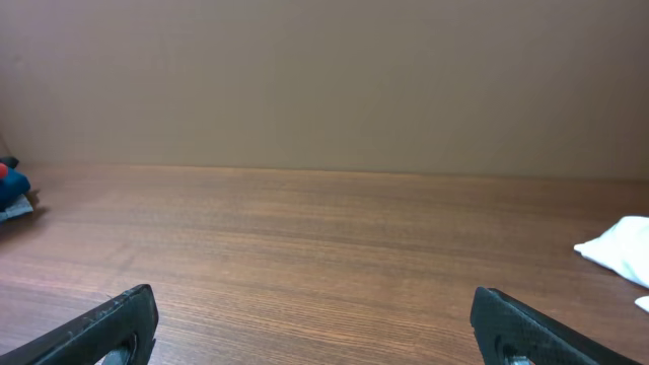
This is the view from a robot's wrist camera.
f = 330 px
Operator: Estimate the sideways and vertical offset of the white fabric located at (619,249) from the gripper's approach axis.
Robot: Right: 323 mm; down: 144 mm.
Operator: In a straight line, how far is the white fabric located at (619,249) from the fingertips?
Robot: ~418 mm.
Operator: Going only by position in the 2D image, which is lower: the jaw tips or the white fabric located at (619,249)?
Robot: The jaw tips.
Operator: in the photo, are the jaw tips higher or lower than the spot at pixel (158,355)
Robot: Higher.
